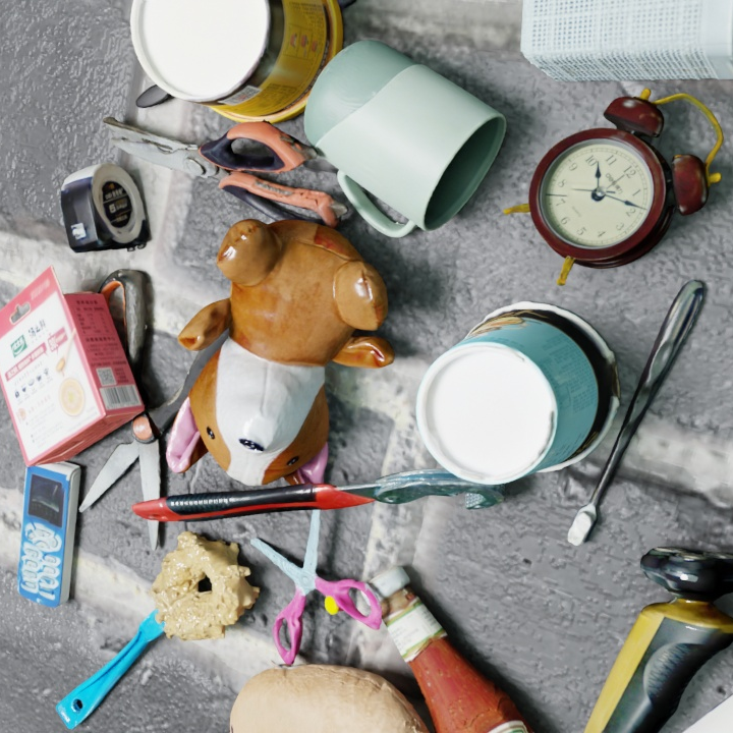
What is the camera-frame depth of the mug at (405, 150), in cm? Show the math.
Edge pixels: (312, 89), (475, 192)
True size across the view ≈ 12.5 cm
Size in pixels = √((475 − 312)² + (192 − 89)²) = 193 px
Focal length ≈ 930 px
Distance = focal length × true size / size in pixels = 930 × 12.5 / 193 = 60.2 cm
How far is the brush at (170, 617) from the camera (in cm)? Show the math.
Edge pixels: (209, 539), (72, 728)
True size across the view ≈ 18.9 cm
Size in pixels = √((209 − 72)² + (728 − 539)²) = 233 px
Distance = focal length × true size / size in pixels = 930 × 18.9 / 233 = 75.4 cm
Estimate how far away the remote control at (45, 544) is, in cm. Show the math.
Edge pixels: (54, 462), (41, 603)
True size across the view ≈ 12.1 cm
Size in pixels = √((54 − 41)² + (603 − 462)²) = 142 px
Distance = focal length × true size / size in pixels = 930 × 12.1 / 142 = 79.2 cm
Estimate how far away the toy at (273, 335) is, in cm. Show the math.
Edge pixels: (286, 219), (288, 481)
True size across the view ≈ 17.8 cm
Size in pixels = √((288 − 286)² + (481 − 219)²) = 262 px
Distance = focal length × true size / size in pixels = 930 × 17.8 / 262 = 63.2 cm
